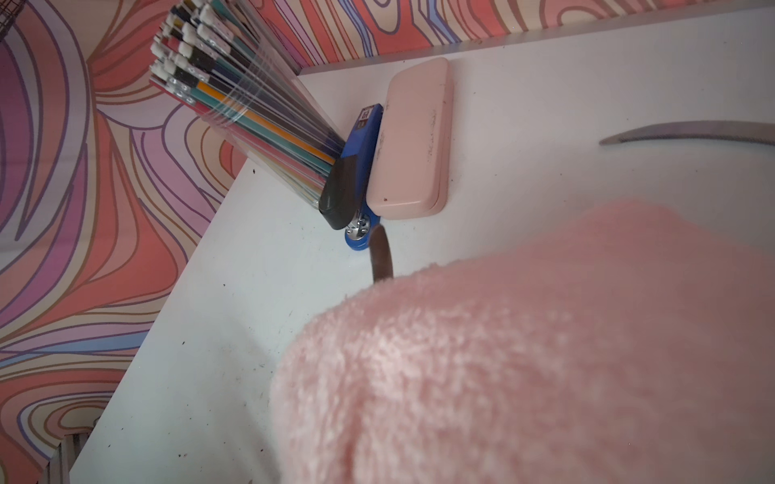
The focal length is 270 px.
* **object length the pink case near (415, 138):** 16.3 cm
* **true width of the pink case near (415, 138):** 7.1 cm
